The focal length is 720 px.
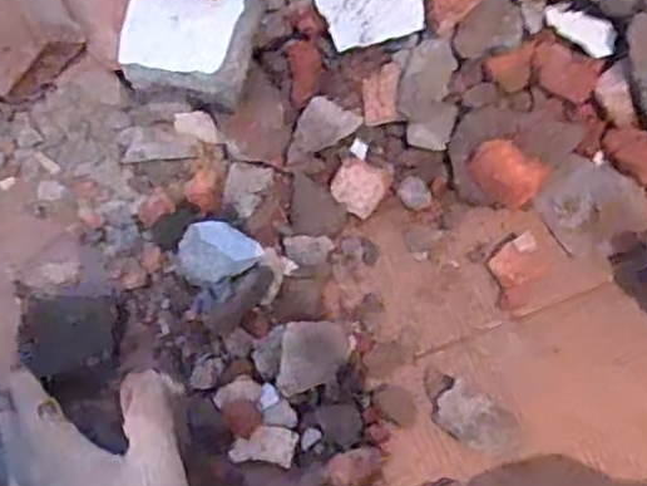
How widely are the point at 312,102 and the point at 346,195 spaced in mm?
81

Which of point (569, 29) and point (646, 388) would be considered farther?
point (569, 29)

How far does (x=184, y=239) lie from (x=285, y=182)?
0.303 feet

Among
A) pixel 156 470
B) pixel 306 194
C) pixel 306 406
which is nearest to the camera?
pixel 156 470

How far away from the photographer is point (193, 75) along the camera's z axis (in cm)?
54.2

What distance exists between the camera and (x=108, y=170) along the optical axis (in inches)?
24.20

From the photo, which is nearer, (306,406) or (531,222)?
(306,406)

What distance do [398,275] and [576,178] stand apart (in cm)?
17.1

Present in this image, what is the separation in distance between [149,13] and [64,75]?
106mm

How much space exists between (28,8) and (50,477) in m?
0.34

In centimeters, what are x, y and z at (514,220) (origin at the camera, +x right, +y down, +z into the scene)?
(15.9, -1.9, 58.8)

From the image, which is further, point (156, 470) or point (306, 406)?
point (306, 406)

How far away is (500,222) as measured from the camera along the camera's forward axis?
23.17 inches

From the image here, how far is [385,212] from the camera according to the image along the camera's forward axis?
1.944 feet

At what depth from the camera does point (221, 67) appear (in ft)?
1.77

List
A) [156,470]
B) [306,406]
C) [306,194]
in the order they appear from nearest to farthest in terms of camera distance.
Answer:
[156,470]
[306,406]
[306,194]

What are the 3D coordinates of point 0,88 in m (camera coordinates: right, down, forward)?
(-0.251, -0.120, 0.583)

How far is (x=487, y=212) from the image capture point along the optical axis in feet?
1.95

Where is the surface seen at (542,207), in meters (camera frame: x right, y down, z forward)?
(0.183, -0.029, 0.589)

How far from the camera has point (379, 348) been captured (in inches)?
21.57

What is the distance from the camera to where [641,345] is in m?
0.55

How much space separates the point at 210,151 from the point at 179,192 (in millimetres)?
48

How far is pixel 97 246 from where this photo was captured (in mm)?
598
